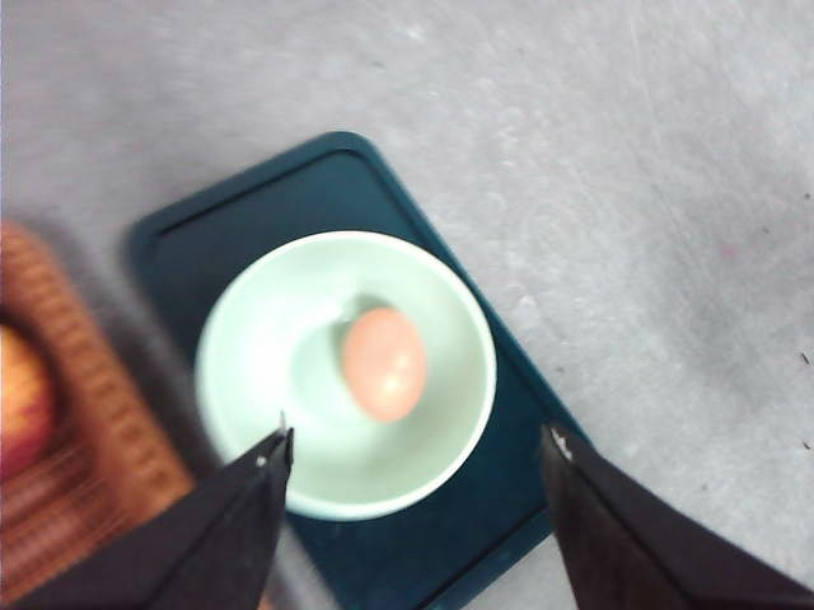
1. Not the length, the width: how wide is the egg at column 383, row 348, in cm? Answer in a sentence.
The width of the egg at column 383, row 348 is 4.5 centimetres.
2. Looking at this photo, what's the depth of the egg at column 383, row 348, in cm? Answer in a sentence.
The range from the camera to the egg at column 383, row 348 is 30.0 centimetres.
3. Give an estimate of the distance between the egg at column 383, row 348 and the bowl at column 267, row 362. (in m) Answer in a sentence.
Between the egg at column 383, row 348 and the bowl at column 267, row 362, the distance is 0.061 metres.
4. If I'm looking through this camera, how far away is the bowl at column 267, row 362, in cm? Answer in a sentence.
Along the camera's viewing axis, the bowl at column 267, row 362 is 30.2 centimetres out.
